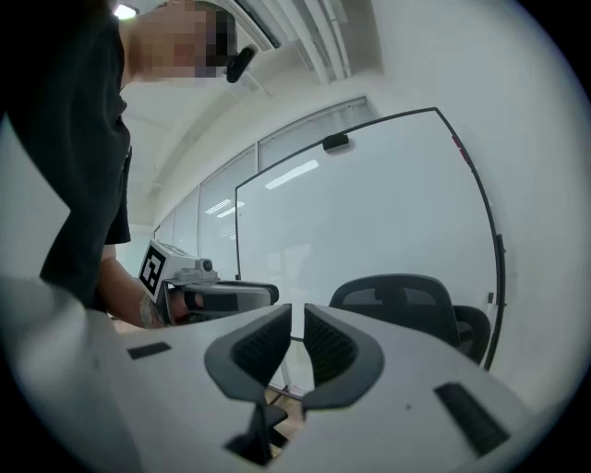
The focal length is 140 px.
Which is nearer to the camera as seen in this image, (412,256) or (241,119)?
(412,256)

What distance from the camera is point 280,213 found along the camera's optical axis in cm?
66.8

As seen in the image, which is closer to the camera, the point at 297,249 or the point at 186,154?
the point at 297,249

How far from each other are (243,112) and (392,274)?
7.664 ft

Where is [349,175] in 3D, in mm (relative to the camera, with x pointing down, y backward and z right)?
(-247, -513, 210)

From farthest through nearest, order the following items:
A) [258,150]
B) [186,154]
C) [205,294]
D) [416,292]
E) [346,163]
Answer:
1. [186,154]
2. [258,150]
3. [346,163]
4. [416,292]
5. [205,294]

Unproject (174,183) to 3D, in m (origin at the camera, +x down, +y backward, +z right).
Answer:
(-1.149, -2.322, -2.640)

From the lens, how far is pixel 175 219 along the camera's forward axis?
2.10 meters

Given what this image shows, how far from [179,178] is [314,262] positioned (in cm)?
314.5

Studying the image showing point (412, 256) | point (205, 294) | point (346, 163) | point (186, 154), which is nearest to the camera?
point (205, 294)

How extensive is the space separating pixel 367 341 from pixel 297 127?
146.7 cm

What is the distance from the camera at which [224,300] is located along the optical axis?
144 mm

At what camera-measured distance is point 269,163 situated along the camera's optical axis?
1192 millimetres

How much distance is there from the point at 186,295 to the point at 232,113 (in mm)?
2549

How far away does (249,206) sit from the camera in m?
0.79

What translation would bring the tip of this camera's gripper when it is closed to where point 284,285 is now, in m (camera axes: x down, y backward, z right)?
(0.168, -0.511, -0.048)

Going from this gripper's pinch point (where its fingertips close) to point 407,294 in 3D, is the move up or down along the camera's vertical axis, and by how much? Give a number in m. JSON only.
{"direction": "down", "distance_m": 0.086}

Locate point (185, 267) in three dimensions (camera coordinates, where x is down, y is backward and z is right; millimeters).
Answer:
(47, -178, -171)

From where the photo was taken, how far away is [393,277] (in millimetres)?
307

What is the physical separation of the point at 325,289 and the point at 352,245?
20.1 cm

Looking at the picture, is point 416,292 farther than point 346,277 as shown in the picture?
No

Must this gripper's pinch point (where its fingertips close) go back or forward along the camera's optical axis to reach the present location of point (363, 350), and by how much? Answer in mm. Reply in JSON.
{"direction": "back", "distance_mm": 56}

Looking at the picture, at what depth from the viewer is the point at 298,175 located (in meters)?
0.63

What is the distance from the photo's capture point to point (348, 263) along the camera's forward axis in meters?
0.49

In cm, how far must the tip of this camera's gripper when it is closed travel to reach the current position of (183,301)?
15.6

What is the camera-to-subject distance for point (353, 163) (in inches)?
19.99

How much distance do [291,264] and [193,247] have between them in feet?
5.73
